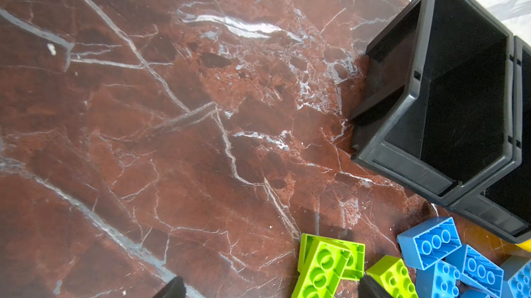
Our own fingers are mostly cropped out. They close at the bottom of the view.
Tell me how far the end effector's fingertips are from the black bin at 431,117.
about 11.2 inches
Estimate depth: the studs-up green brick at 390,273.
about 7.5 inches
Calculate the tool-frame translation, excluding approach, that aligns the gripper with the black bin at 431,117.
8.0 inches right and 1.4 inches up
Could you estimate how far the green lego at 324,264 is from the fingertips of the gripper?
about 3.5 inches
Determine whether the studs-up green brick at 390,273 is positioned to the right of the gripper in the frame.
yes
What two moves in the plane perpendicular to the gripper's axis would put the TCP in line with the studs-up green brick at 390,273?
4.5 inches right and 3.0 inches down
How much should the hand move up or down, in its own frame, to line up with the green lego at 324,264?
2.0 inches down
